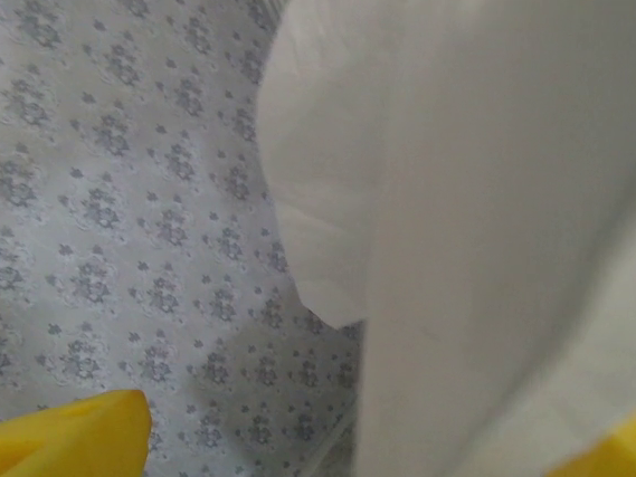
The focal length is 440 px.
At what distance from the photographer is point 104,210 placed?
517 millimetres

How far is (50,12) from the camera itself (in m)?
0.484

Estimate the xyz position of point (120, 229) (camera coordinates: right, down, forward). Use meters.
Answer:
(-0.236, -0.011, 0.528)

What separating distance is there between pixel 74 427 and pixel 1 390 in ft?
1.591

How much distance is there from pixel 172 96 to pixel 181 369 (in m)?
0.355

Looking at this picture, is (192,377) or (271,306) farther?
(271,306)

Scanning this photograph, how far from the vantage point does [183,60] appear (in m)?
0.582

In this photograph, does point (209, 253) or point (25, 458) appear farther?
point (209, 253)

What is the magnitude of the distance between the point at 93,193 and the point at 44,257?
0.286 feet

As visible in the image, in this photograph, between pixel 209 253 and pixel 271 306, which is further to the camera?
pixel 271 306

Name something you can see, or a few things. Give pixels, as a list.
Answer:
- white bag (504, 202)

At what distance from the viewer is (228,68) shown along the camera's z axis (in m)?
0.625

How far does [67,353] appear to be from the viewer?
0.490 meters

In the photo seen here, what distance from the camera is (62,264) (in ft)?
1.601

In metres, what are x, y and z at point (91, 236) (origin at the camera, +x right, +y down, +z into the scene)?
(-0.259, -0.002, 0.507)

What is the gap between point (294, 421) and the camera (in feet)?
2.291

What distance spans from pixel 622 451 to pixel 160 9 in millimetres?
642

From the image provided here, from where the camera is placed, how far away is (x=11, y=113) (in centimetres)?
46.0
